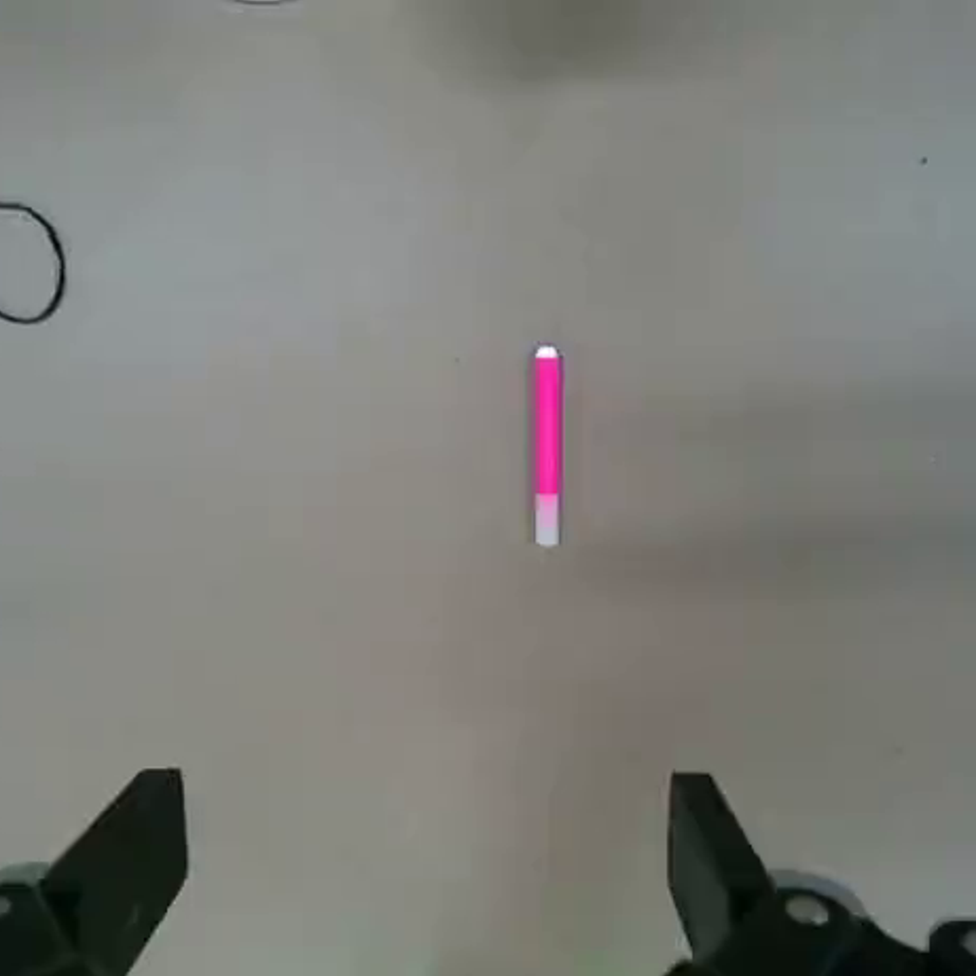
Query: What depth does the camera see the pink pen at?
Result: 557 millimetres
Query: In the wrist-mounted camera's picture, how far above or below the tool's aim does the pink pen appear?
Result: up by 46 millimetres
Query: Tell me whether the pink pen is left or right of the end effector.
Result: right
